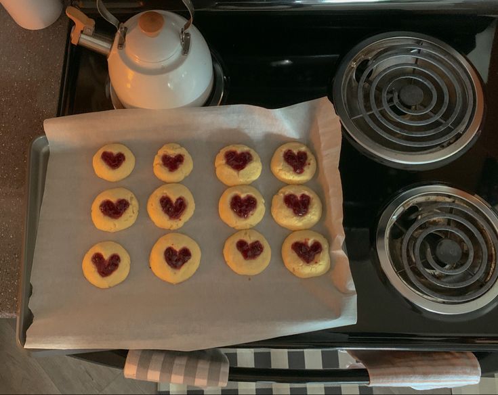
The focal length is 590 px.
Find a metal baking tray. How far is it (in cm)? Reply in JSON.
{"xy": [30, 243], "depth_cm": 88.2}
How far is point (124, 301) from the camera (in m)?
0.869
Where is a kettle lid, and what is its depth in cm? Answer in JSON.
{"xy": [152, 36], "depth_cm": 81.9}
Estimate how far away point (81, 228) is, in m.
0.908
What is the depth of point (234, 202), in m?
0.911
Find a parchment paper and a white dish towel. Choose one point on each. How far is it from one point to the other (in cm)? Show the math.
Parchment paper: at (213, 282), depth ≈ 88.3 cm
White dish towel: at (418, 368), depth ≈ 82.2 cm
Difference in the image plane ≈ 30.8 cm
Depth difference = 88.3 − 82.2 = 6.1 cm
Straight-line distance = √(difference in the image plane² + depth difference²) = √(30.8² + 6.1²) = 31.4 cm
